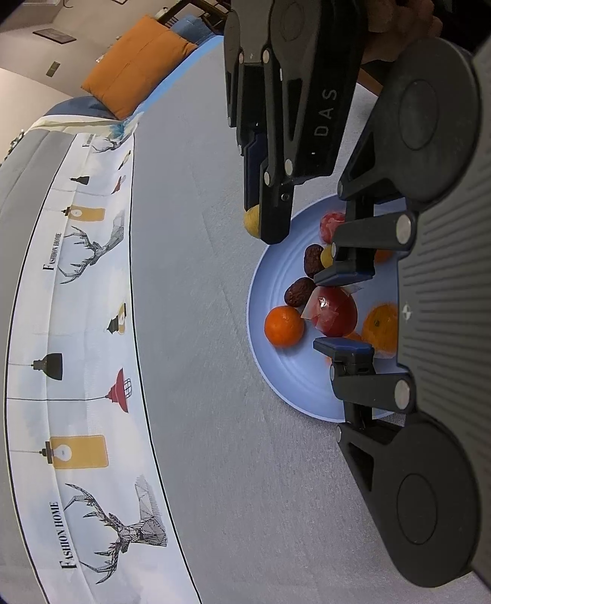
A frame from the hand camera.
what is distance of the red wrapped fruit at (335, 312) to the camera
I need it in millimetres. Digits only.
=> 140
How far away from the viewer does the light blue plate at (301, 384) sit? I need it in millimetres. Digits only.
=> 237
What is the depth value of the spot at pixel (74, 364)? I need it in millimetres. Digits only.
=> 458
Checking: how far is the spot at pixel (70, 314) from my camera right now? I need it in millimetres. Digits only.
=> 506
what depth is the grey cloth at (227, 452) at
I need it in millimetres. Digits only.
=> 282
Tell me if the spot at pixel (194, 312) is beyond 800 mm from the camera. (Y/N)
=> N
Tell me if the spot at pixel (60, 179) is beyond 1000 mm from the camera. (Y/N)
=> N
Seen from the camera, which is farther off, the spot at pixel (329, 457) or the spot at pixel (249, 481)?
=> spot at pixel (249, 481)
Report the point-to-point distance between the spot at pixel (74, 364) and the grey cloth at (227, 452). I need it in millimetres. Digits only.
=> 363
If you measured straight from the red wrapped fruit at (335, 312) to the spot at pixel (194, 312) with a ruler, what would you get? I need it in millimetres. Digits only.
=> 255
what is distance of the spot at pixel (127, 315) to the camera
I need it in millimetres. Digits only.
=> 481
